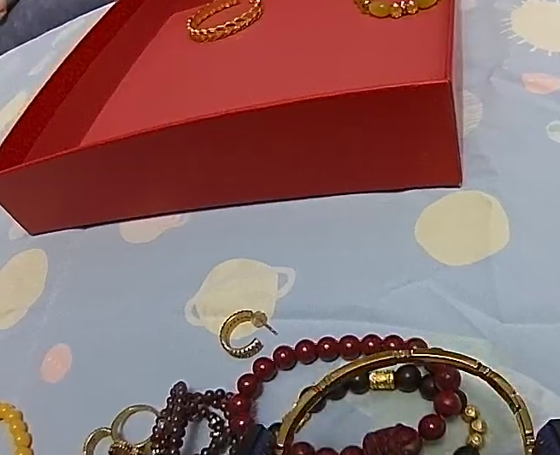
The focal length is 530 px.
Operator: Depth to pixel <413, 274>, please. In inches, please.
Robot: It's about 7.0 in away.
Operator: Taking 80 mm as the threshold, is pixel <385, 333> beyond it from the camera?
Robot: yes
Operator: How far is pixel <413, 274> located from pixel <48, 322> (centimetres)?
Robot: Close to 17.1 cm.
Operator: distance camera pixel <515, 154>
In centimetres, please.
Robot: That's 19.8 cm.
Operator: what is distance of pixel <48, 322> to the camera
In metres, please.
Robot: Maybe 0.236 m.
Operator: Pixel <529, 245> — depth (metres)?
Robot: Around 0.169 m.
